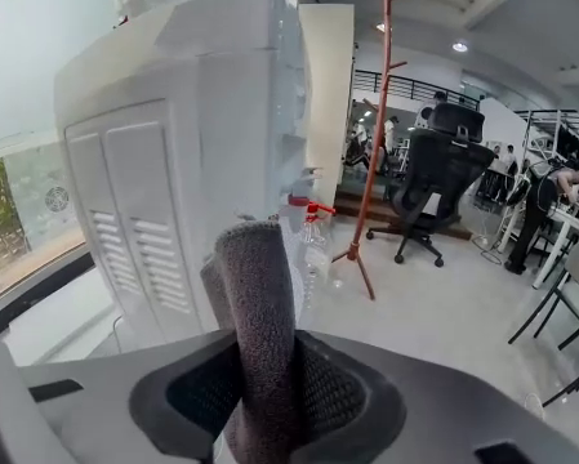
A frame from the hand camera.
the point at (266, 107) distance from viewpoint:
111 mm
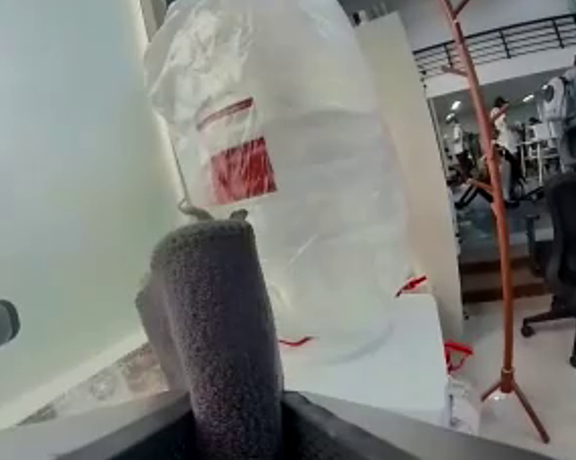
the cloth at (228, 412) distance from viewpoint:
80 mm
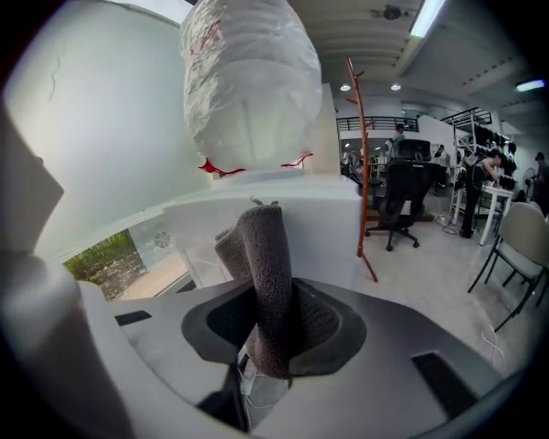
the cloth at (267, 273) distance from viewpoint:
86 mm
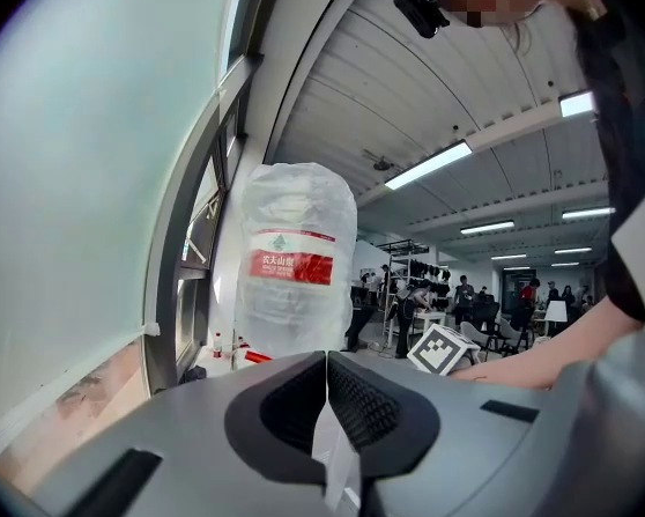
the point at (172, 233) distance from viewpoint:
594 mm
